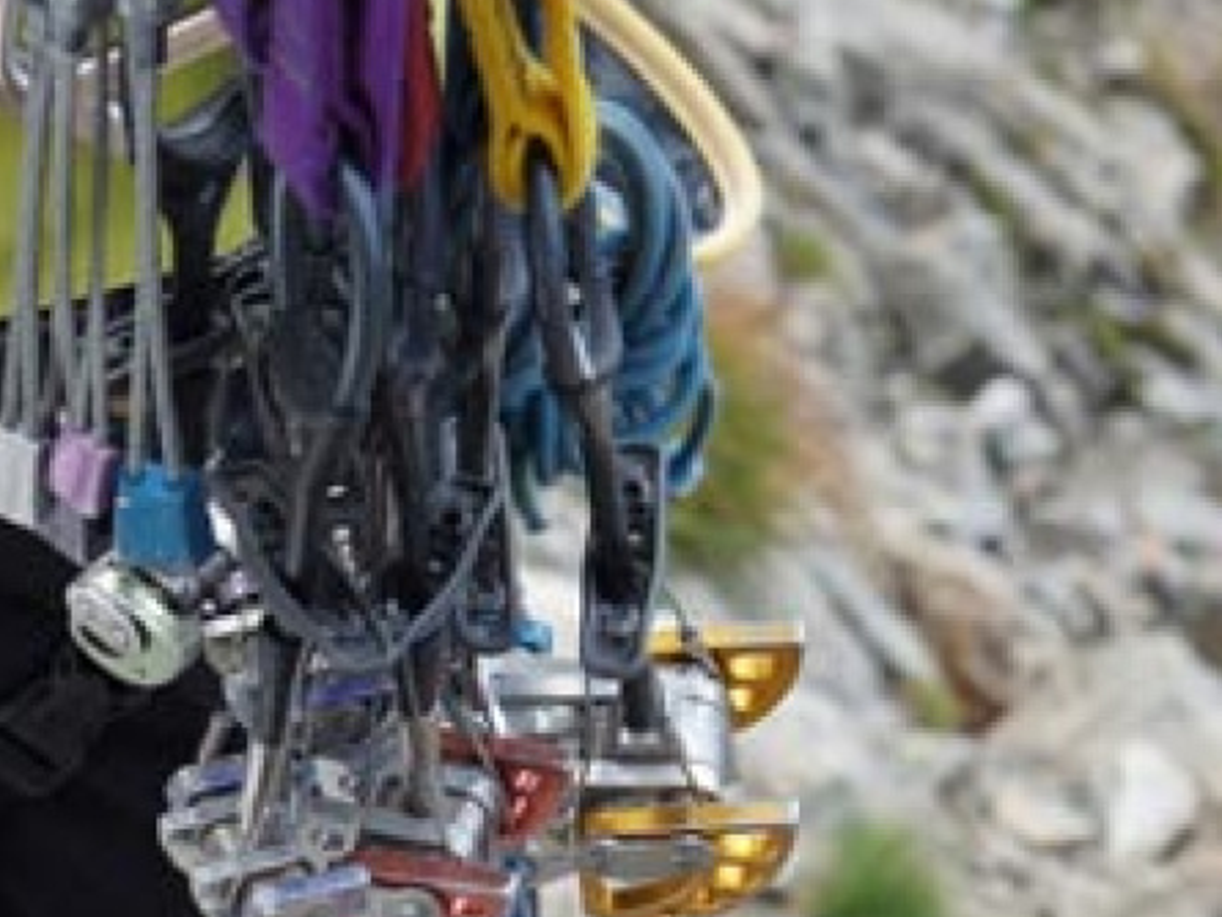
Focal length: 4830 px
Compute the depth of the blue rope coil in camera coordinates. 1.25 m
